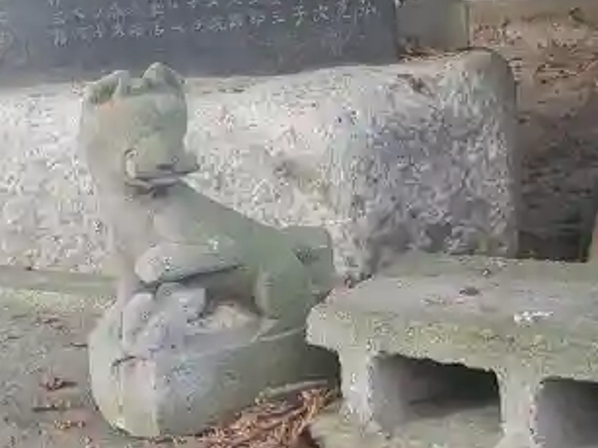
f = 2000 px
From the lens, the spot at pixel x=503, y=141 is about 2.26 meters away.
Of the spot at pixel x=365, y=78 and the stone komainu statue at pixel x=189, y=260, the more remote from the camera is the spot at pixel x=365, y=78.
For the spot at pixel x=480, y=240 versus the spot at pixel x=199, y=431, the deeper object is the spot at pixel x=480, y=240.
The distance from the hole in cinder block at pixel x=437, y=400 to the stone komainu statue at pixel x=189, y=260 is 0.25 meters.
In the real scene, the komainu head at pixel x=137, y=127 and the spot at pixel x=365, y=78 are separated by 0.47 meters, point to point.
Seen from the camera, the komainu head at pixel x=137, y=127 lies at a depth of 1.73 meters.
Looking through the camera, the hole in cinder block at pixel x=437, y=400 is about 1.73 meters away.
